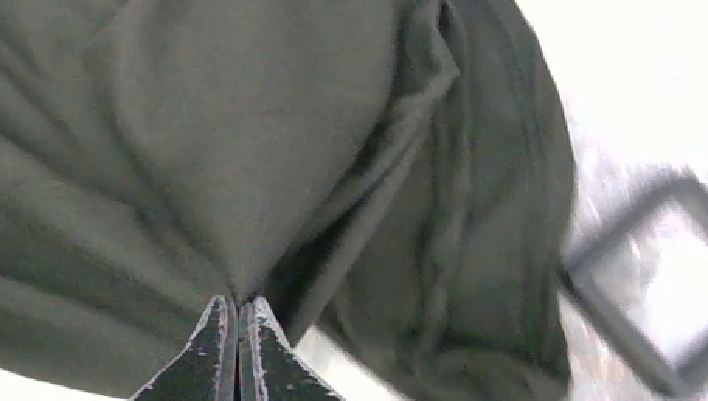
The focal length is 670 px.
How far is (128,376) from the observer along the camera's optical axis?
26.4 cm

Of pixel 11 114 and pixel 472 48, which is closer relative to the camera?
pixel 11 114

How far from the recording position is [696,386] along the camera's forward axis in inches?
12.04

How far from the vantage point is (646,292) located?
310mm

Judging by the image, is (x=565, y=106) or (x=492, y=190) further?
(x=565, y=106)

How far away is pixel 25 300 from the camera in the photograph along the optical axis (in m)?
0.254

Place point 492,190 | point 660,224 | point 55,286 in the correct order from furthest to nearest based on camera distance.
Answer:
point 660,224 > point 492,190 > point 55,286

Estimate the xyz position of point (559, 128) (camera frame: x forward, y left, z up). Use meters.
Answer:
(0.300, -0.084, 0.030)

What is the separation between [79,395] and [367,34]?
0.197 meters

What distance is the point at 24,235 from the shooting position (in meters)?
0.260

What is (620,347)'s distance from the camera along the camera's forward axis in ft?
1.000

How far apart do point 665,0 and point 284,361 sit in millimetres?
300

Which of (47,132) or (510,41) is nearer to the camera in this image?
(47,132)

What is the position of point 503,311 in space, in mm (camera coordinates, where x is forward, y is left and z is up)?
(287, -60, -46)

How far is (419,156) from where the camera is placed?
29.3 centimetres

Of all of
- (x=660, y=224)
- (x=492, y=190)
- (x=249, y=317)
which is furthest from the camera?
(x=660, y=224)

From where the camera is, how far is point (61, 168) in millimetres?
265

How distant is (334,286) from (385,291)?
3.1cm

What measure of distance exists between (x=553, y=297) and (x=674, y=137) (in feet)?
0.315

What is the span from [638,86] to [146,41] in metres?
0.218

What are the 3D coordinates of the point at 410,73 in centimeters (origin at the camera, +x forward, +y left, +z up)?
(28.8, -2.2, 5.2)

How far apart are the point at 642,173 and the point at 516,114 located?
0.066 metres

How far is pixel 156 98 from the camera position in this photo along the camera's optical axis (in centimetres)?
25.6
